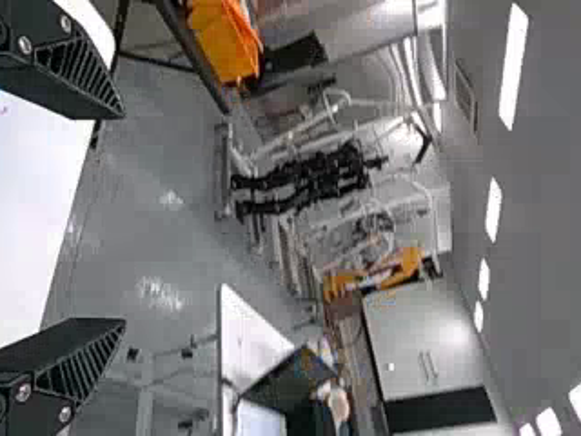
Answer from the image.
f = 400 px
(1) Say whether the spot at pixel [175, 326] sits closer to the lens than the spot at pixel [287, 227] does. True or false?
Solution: true
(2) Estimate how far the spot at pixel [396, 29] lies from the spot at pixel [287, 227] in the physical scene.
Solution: approximately 266 cm
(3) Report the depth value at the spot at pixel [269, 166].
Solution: approximately 449 cm
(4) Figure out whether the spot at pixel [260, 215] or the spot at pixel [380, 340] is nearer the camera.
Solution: the spot at pixel [260, 215]
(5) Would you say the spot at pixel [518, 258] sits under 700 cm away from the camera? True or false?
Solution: true
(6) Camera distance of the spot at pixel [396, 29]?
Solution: approximately 470 cm
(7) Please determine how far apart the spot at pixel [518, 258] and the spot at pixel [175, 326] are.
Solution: approximately 462 cm
